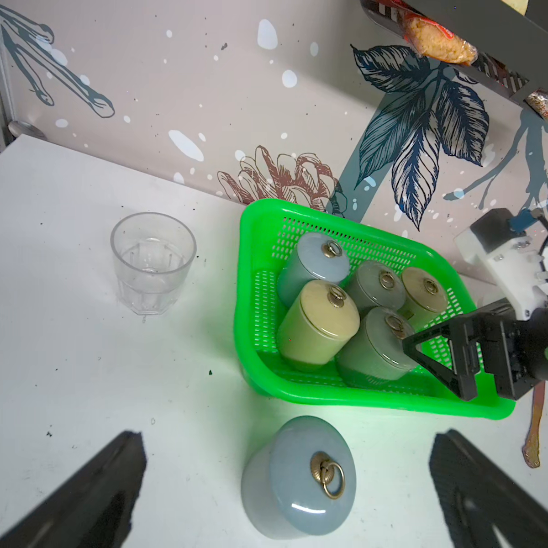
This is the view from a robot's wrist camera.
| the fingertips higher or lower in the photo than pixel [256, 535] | higher |
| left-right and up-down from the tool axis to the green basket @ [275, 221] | 1 inch to the left, then 2 inches down |
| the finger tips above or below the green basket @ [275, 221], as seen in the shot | below |
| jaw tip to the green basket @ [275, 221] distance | 14 inches |
